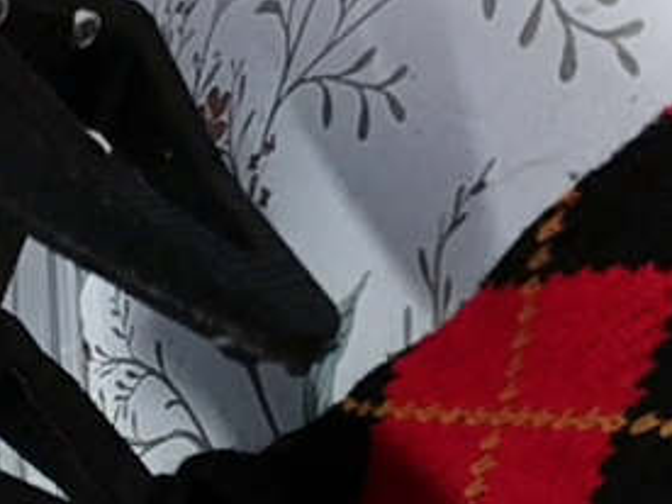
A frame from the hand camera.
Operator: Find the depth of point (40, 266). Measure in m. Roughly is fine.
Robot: About 0.25 m from the camera.
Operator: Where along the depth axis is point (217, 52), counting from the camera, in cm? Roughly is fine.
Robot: The camera is 19 cm from point (217, 52).
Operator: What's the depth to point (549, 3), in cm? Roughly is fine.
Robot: It's roughly 12 cm from the lens.
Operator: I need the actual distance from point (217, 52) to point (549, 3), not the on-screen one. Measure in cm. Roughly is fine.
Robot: Close to 10 cm.
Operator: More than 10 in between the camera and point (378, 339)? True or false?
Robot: false
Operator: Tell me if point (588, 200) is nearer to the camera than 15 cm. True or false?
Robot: true
